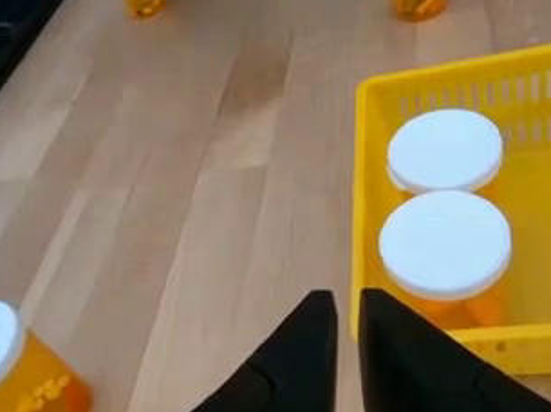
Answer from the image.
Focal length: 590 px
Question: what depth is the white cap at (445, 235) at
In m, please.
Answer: Along the camera's viewing axis, the white cap at (445, 235) is 0.205 m out.

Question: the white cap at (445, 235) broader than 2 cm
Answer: yes

